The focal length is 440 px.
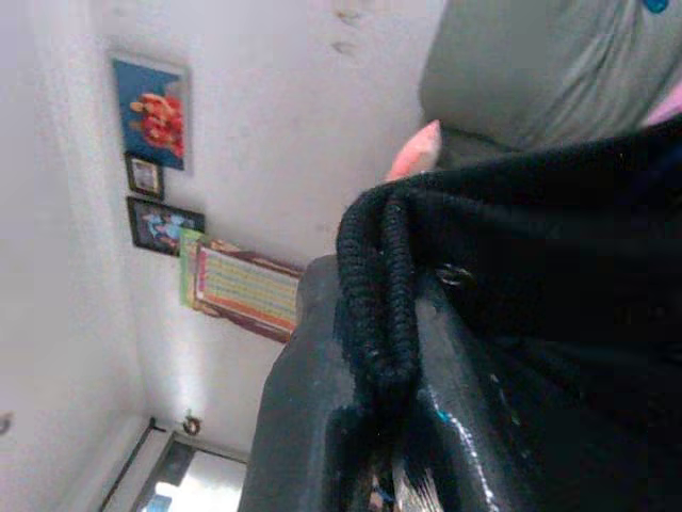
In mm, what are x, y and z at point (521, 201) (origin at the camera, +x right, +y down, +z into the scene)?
(36, -11, 86)

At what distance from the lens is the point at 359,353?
58 millimetres

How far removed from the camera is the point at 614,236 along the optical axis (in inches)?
3.64

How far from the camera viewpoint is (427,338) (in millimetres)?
61

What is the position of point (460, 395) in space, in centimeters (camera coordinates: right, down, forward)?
(1.5, 1.8, 5.5)

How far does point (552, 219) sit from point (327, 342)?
0.058m

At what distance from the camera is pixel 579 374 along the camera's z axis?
9.9 centimetres

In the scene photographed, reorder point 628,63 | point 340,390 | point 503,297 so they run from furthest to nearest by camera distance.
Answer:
point 628,63, point 503,297, point 340,390

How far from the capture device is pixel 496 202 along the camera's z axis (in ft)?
0.276

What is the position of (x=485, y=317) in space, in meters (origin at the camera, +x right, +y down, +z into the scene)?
(0.032, 0.014, 0.097)

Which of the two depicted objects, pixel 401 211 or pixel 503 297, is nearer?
pixel 401 211

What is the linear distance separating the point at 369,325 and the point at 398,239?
1.7 centimetres

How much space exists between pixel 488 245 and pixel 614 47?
1.047 meters

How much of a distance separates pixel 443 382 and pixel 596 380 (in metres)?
0.064

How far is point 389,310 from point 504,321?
48 mm

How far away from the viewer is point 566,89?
93.4cm

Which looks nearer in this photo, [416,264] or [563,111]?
[416,264]

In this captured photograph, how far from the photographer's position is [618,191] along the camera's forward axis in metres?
0.091

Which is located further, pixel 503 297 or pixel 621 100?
pixel 621 100

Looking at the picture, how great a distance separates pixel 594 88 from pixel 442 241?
104.5 centimetres

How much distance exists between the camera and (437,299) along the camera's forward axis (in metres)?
0.066

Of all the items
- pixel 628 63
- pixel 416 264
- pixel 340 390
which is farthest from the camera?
pixel 628 63

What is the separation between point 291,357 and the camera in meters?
0.061
